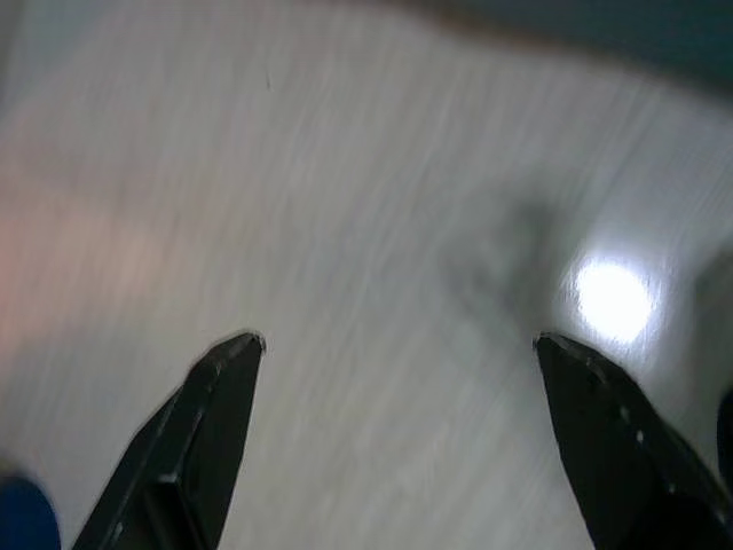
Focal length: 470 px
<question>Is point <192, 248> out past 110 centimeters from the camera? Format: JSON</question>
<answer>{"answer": false}</answer>
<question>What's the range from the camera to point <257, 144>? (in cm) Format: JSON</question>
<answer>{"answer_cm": 63.0}</answer>
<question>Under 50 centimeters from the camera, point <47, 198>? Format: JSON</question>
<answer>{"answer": false}</answer>
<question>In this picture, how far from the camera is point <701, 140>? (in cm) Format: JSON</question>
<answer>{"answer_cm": 41.6}</answer>
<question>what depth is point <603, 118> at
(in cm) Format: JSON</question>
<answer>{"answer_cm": 45.1}</answer>
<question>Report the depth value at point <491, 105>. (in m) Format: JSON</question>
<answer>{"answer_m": 0.496}</answer>
